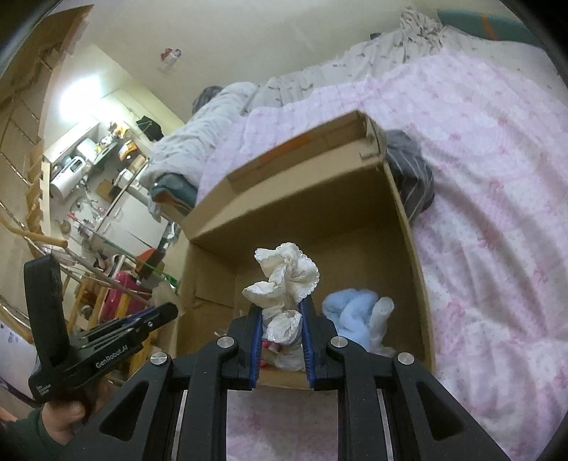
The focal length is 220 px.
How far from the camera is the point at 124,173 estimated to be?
213.7 centimetres

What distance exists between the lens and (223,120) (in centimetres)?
76.8

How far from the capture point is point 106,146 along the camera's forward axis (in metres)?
2.04

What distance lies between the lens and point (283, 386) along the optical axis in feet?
0.49

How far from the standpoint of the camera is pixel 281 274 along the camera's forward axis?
0.376ft

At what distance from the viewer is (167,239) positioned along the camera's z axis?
2.33 metres

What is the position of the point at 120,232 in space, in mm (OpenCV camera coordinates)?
(-1858, -157, 2015)

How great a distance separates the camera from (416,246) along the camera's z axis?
0.769ft

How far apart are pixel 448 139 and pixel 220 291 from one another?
45.6 centimetres

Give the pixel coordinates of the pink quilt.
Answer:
(497,177)

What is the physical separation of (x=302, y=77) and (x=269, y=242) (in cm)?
94.0

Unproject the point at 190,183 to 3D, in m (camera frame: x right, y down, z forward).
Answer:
(-0.268, -0.184, 0.580)

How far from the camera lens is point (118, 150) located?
89.17 inches

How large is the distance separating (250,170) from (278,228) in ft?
0.60

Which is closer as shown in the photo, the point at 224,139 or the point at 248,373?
the point at 248,373

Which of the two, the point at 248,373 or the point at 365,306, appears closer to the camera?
the point at 248,373

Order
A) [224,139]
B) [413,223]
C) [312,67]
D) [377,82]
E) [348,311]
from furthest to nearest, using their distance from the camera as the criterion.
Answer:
[312,67], [224,139], [377,82], [413,223], [348,311]

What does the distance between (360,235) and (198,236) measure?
219 millimetres
